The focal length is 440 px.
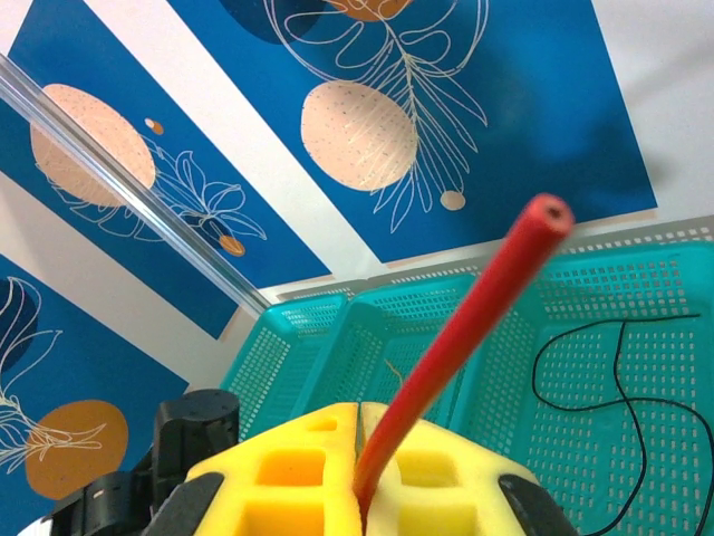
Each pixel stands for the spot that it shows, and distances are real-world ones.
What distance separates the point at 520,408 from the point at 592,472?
11.1 centimetres

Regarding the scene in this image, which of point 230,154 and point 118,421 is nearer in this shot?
point 230,154

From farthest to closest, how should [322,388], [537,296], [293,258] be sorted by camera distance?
[293,258], [322,388], [537,296]

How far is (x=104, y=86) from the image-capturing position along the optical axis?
698 millimetres

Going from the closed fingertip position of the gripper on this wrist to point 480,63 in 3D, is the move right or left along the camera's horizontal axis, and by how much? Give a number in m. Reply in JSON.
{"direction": "right", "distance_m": 0.131}

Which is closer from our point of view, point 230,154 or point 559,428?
point 559,428

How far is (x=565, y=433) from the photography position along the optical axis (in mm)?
522

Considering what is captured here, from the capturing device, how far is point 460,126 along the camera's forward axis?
52.4 cm

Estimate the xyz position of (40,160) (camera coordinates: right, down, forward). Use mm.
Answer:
(-559, -192, 772)

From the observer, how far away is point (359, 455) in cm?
6.9

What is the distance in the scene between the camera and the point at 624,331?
56.1 cm

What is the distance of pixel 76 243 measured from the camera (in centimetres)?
79.6

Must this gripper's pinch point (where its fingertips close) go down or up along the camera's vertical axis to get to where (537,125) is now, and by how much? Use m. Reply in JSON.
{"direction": "up", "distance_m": 0.193}

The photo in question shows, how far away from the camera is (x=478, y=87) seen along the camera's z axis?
0.481 meters

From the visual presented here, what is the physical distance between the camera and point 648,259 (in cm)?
50.4

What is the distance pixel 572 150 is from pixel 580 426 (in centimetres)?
32.2

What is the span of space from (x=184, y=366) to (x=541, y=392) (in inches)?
27.09

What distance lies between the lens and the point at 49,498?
0.708 meters

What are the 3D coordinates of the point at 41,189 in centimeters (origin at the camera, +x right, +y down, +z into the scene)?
(-55.3, -13.9, 76.7)

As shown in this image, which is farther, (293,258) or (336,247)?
(293,258)

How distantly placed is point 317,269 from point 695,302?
0.600 m

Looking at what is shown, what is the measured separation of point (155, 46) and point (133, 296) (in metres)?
0.470

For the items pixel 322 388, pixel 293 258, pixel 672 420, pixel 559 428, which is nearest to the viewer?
pixel 672 420

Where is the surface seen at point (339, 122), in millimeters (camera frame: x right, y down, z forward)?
(-20, -194, 584)

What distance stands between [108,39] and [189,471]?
1.968 ft

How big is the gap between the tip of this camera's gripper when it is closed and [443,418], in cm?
45.6

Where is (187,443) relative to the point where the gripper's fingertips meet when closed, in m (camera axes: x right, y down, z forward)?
(-0.138, 0.110, 0.262)
